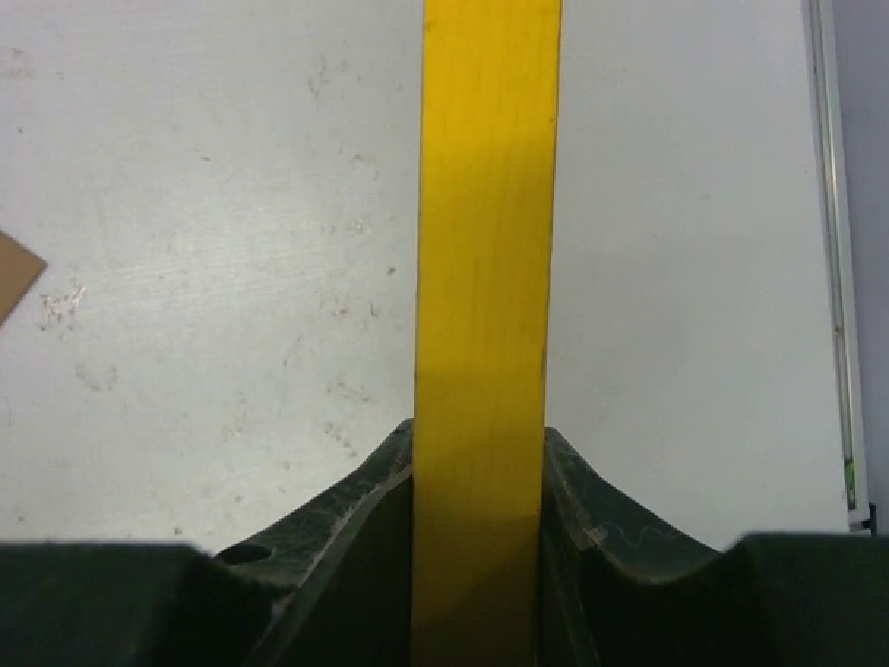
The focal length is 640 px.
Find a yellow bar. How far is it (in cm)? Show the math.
Location: (490, 37)
Edge pixels: (418, 348), (545, 351)
Size in pixels = sqrt((545 - 418)**2 + (351 - 348)**2) = 127 px
Physical size ~ 1.9 cm
Depth = focal length * physical size / size in pixels = 640 * 1.9 / 127 = 9.6 cm
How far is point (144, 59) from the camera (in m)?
0.38
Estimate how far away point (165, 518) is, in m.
0.41
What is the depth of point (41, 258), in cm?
38.0
